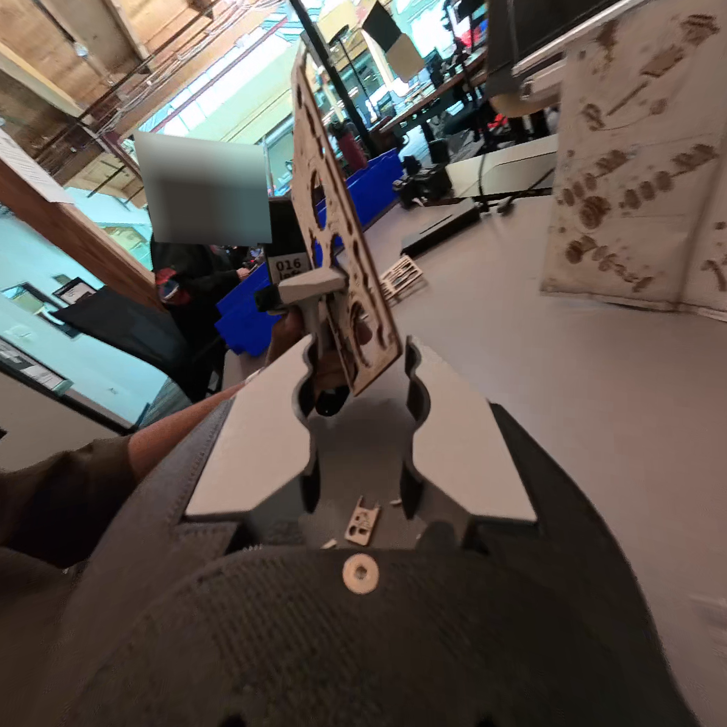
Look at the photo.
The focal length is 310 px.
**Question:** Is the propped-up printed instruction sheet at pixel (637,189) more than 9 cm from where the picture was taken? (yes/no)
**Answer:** yes

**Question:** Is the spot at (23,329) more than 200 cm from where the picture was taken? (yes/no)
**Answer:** yes

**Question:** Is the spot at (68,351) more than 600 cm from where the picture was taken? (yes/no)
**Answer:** no

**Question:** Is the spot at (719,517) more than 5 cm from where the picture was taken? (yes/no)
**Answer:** yes

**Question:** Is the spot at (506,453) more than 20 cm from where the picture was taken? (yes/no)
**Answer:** no

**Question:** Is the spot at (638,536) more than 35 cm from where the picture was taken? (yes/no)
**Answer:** no

